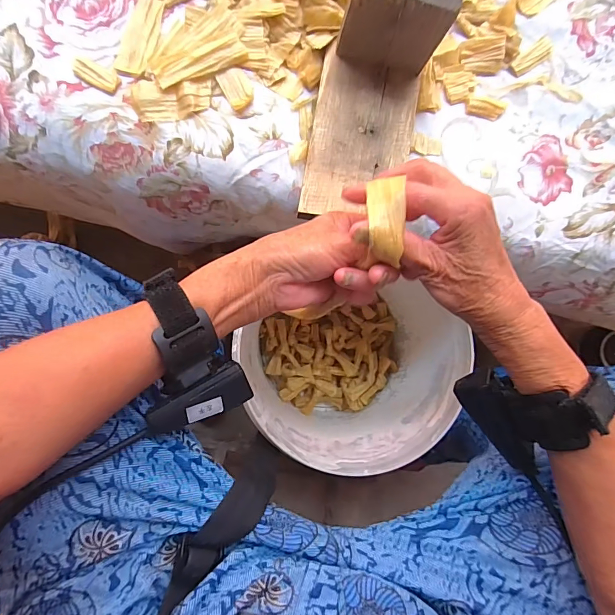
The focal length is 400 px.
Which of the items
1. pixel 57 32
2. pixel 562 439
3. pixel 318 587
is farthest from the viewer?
pixel 57 32

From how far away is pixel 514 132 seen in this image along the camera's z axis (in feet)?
1.151

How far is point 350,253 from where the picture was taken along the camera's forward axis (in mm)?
265

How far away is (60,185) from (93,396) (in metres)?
0.249

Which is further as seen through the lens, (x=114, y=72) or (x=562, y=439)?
(x=114, y=72)

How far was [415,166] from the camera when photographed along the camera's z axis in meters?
0.263

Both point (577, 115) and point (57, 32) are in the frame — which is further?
point (577, 115)

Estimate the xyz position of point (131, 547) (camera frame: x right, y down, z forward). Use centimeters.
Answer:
(-11.6, 15.7, 26.6)

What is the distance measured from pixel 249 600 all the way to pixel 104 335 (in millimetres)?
191

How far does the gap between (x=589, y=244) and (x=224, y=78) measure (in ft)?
1.148

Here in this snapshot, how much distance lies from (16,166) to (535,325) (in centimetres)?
44.3

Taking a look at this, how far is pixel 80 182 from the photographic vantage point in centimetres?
35.9

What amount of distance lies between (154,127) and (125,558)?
0.323 m

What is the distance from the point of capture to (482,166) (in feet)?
1.137

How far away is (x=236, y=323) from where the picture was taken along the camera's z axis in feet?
0.887

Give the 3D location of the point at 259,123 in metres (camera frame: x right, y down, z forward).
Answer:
(-0.041, -0.156, 0.330)

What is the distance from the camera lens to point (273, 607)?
0.262 m

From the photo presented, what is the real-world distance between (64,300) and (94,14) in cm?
25.5

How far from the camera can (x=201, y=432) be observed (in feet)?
2.091

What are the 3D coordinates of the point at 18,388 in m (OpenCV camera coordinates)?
(-0.149, 0.041, 0.204)

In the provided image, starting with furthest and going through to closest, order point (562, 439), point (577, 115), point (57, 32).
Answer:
point (577, 115)
point (57, 32)
point (562, 439)

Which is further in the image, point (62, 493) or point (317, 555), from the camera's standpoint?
point (317, 555)

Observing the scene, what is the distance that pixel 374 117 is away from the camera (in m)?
0.333
